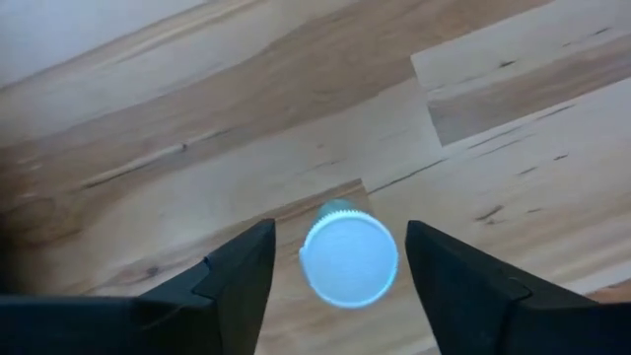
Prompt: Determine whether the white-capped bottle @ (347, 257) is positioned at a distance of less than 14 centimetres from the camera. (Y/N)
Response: Y

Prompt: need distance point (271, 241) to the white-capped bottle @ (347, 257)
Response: My estimate is 2.4 centimetres.

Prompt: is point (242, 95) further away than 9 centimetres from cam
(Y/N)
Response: Y

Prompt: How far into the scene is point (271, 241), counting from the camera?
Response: About 9.7 centimetres from the camera.

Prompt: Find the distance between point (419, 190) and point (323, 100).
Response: About 6.0 centimetres.

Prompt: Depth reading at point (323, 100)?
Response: About 14.5 centimetres from the camera.

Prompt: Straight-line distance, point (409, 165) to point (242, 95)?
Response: Roughly 8.3 centimetres in a straight line.

